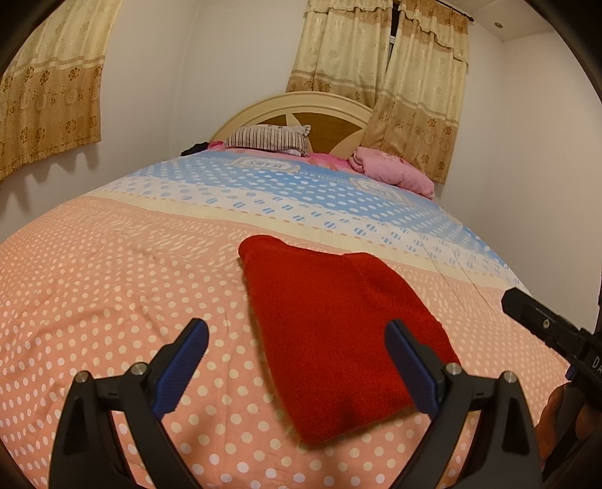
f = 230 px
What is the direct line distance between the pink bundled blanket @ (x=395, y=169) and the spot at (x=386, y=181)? Estimated: 115 millimetres.
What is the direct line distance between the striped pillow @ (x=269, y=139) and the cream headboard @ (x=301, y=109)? Estimated: 440 millimetres.
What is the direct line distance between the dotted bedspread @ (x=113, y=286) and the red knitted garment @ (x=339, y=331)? Estimated: 284 millimetres.
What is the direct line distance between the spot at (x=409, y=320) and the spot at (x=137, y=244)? Estimated: 418 millimetres.
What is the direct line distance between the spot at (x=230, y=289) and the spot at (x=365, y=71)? Estimated: 2014 millimetres.
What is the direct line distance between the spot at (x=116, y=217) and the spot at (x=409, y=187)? Estimated: 1508 millimetres.
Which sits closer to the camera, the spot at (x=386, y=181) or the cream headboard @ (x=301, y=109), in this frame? It looks like the spot at (x=386, y=181) is nearer.
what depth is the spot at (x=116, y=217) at It's about 386 millimetres away.
